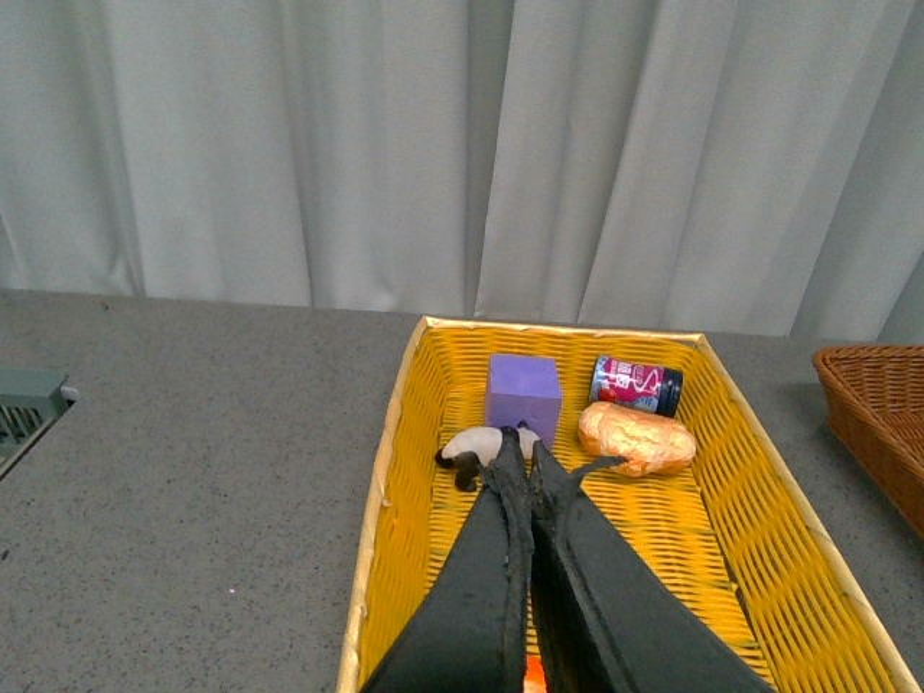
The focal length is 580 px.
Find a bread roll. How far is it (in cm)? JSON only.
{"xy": [656, 443], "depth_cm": 45.2}
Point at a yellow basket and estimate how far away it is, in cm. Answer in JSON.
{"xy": [729, 533], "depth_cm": 42.6}
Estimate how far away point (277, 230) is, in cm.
64.9
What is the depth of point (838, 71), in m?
0.539
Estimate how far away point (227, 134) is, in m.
0.590
